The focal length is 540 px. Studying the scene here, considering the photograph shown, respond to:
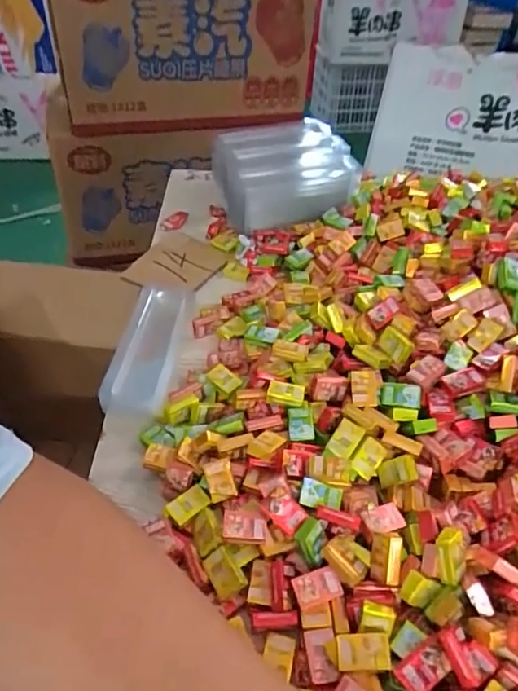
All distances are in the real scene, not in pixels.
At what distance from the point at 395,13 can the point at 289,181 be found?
1495 millimetres

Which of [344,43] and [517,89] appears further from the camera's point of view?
[344,43]

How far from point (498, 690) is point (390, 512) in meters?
0.101

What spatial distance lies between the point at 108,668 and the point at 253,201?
1.457 ft

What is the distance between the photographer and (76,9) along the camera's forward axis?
840mm

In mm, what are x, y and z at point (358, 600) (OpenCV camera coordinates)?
(55, 140, 297)

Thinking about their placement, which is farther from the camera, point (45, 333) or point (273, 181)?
point (45, 333)

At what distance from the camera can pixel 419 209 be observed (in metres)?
0.545

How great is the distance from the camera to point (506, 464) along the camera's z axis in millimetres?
351

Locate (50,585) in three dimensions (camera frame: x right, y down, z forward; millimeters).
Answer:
(-102, 117, 265)

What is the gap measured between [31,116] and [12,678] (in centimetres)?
220.1

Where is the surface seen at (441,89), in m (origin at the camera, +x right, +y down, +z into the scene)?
(0.297, -0.418, 0.886)

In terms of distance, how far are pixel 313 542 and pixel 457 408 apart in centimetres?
14.2

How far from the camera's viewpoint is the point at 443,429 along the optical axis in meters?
0.368

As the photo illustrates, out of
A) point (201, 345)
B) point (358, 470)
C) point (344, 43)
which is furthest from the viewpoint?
point (344, 43)

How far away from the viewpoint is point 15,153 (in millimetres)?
2105

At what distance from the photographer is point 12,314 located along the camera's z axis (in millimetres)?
978

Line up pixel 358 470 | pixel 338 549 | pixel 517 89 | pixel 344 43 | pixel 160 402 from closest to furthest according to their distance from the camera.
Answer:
pixel 338 549 < pixel 358 470 < pixel 160 402 < pixel 517 89 < pixel 344 43

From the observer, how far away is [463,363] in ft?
1.295

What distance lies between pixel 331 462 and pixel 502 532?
0.339 ft

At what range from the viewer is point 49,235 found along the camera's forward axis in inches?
71.27

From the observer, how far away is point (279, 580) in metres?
0.306

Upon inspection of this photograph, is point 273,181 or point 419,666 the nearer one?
point 419,666
